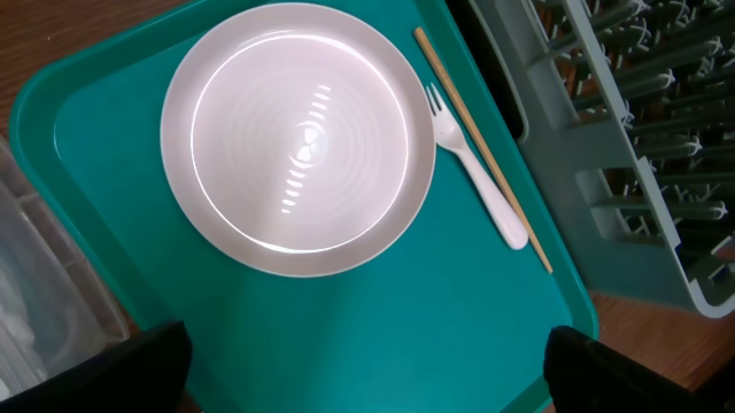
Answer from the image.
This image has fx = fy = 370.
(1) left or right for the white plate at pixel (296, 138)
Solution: Left.
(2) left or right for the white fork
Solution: Right.
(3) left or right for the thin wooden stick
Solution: Right.
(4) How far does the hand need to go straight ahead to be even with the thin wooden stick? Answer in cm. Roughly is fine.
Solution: 25 cm.
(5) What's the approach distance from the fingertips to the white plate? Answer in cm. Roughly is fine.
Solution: 19 cm.
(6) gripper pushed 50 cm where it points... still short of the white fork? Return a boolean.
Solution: False
